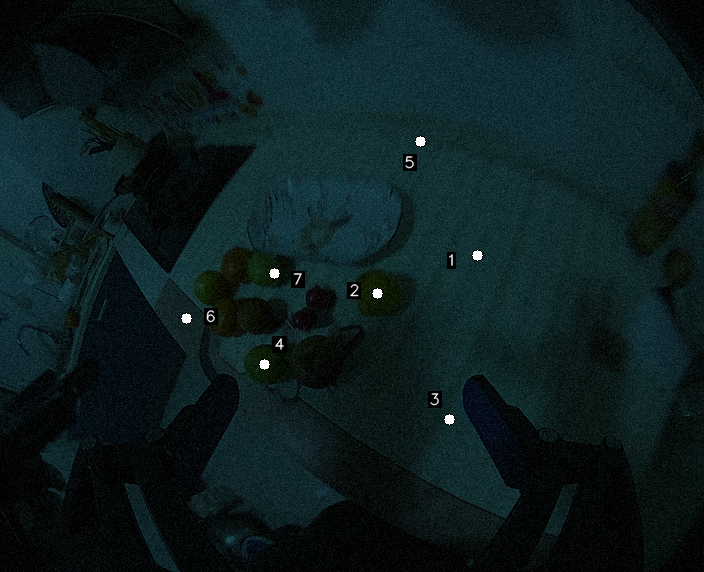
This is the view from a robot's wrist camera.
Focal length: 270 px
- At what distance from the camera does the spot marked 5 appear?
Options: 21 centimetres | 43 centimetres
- 43 centimetres
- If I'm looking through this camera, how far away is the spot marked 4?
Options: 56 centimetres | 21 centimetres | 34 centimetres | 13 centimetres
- 34 centimetres
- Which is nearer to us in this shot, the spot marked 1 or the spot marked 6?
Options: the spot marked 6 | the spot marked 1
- the spot marked 1
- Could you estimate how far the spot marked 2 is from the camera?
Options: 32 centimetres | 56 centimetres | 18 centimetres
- 32 centimetres
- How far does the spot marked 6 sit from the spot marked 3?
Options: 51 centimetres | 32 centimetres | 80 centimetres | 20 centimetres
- 51 centimetres
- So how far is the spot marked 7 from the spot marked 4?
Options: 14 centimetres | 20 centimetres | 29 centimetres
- 14 centimetres
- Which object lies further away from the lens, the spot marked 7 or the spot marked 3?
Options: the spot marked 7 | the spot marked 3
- the spot marked 7
